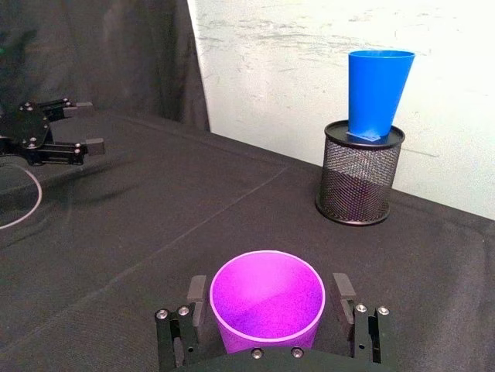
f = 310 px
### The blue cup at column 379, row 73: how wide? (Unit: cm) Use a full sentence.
The width across the blue cup at column 379, row 73 works out to 5 centimetres.

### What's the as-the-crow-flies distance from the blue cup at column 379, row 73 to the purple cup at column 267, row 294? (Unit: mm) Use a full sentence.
distance from the blue cup at column 379, row 73 to the purple cup at column 267, row 294 is roughly 228 millimetres

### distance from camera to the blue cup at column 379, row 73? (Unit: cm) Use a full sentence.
From where the picture was taken, the blue cup at column 379, row 73 is about 29 centimetres away.

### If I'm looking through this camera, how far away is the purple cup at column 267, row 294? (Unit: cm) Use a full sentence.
From the viewpoint of this photo, the purple cup at column 267, row 294 is 21 centimetres away.

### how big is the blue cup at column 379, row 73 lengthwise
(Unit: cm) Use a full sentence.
The longest side of the blue cup at column 379, row 73 is approximately 9 centimetres.

